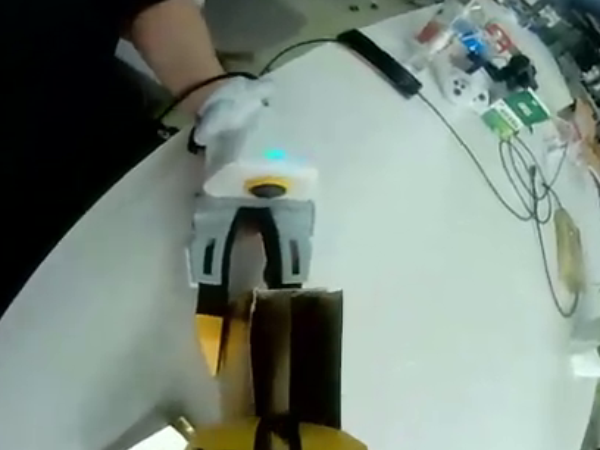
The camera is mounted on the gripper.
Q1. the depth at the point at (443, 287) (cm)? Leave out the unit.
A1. 37.1

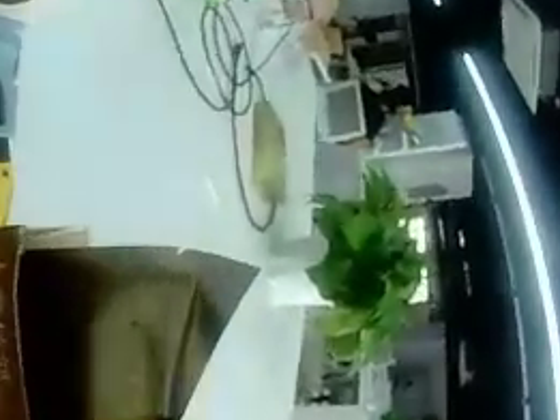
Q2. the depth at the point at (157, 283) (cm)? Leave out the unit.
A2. 11.6

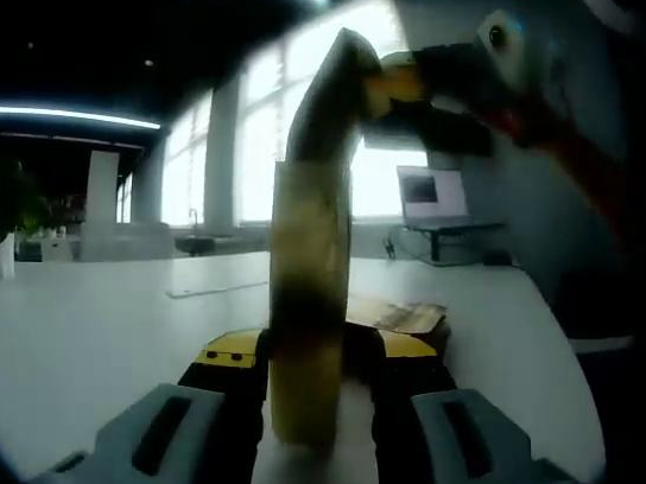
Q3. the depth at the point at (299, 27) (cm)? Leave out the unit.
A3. 174.6

